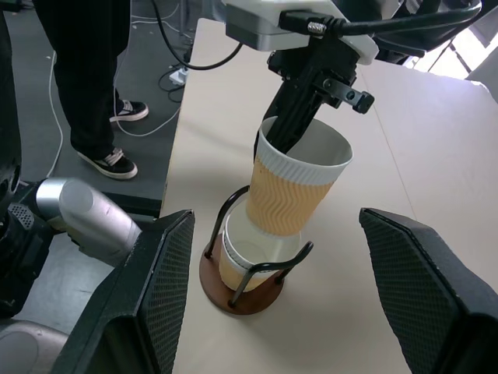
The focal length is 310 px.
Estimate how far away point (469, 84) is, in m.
0.79
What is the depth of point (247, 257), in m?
0.28
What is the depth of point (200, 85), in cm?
55.0
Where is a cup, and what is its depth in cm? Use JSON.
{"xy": [291, 182], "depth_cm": 21.2}
